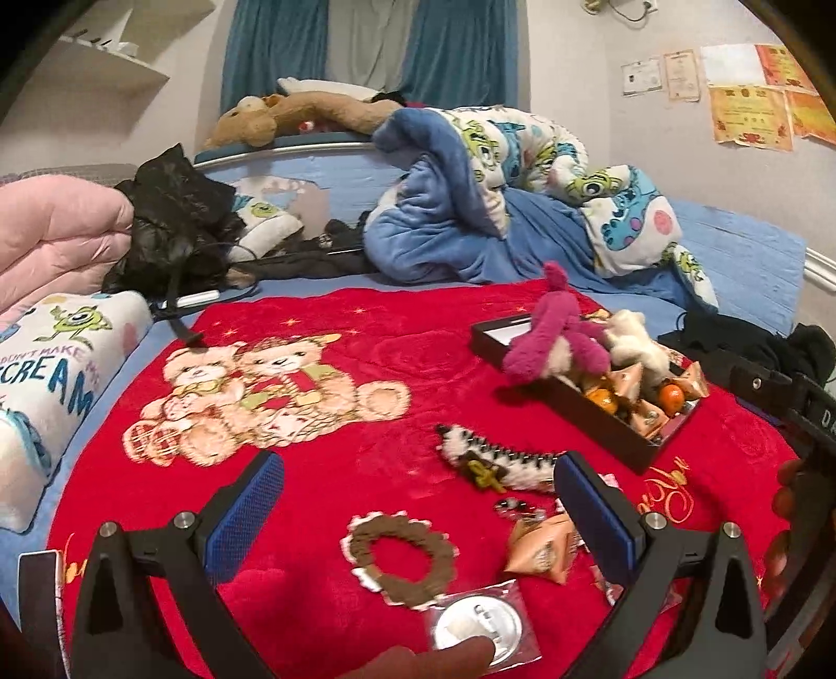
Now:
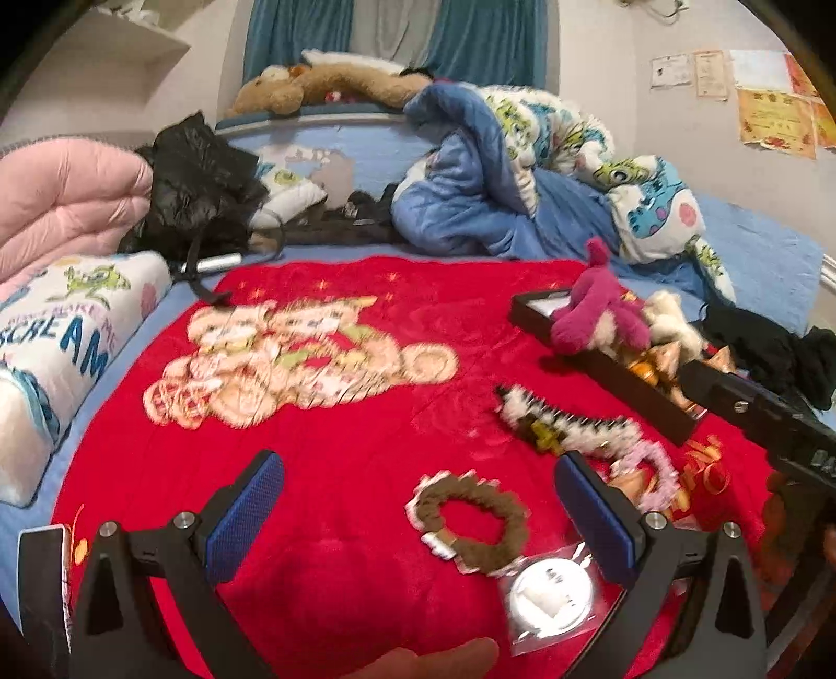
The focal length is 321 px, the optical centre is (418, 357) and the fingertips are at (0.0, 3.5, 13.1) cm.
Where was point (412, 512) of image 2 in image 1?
[346, 548]
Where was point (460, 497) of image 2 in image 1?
[391, 535]
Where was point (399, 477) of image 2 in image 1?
[338, 514]
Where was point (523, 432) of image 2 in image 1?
[464, 469]
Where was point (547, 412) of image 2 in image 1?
[488, 449]
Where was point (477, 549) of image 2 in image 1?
[401, 585]
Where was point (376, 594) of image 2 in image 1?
[310, 622]
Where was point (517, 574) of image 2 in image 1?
[444, 608]
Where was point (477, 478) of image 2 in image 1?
[408, 518]
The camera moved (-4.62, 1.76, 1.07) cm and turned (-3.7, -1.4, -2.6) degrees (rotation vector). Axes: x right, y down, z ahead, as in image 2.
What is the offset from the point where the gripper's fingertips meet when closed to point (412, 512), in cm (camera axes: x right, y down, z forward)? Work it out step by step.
In image 1: (346, 548)
Lens distortion: too large to triangulate
Estimated depth ≈ 18.6 cm
Right of the camera ≈ -0.4 cm
Down from the camera ≈ 9.9 cm
Offset = (right, down, depth) - fingertips = (-0.4, 9.9, 18.6) - (0.0, 3.5, 13.1) = (-0.4, 6.4, 5.5) cm
Is that point where the fingertips would close? no
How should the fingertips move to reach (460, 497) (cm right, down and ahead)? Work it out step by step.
In image 1: (391, 535)
Lens distortion: too large to triangulate
Estimated depth ≈ 19.6 cm
Right of the camera ≈ 2.7 cm
Down from the camera ≈ 9.3 cm
Offset = (right, down, depth) - fingertips = (2.7, 9.3, 19.6) - (0.0, 3.5, 13.1) = (2.7, 5.8, 6.5) cm
Is that point where the fingertips would close? no
